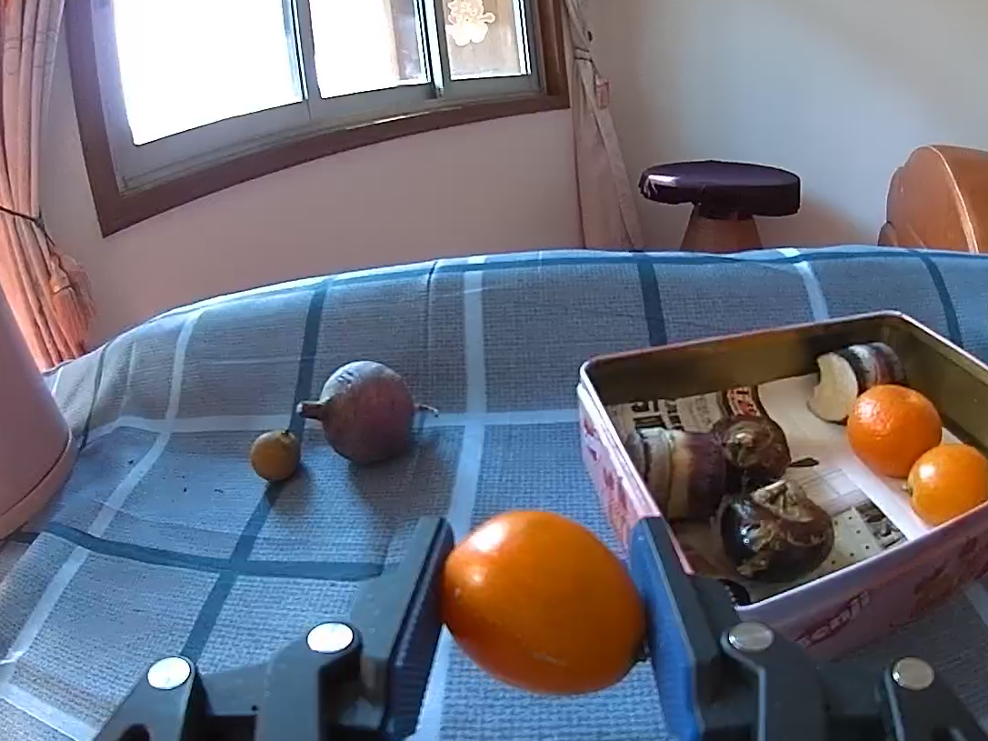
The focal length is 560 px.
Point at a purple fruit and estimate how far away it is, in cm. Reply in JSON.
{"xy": [366, 407], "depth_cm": 25.5}
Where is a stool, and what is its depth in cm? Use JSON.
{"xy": [725, 195], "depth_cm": 173.3}
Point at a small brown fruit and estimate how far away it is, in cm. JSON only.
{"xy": [275, 449], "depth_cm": 26.3}
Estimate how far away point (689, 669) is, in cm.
7.2
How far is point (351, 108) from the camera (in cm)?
131.8
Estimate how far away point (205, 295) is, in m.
1.042
